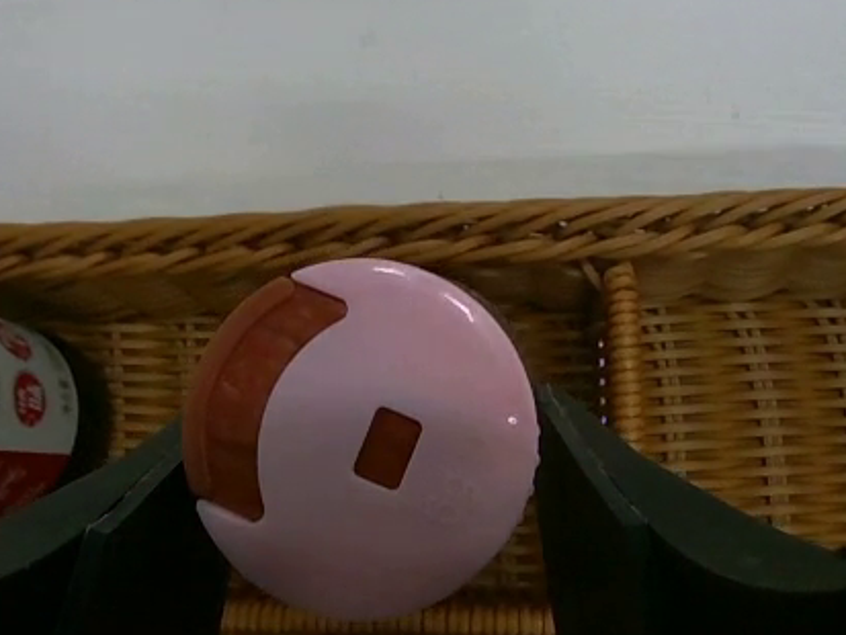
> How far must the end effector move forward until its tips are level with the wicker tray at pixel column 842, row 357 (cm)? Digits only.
6.2
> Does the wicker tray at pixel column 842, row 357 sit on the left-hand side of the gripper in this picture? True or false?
false
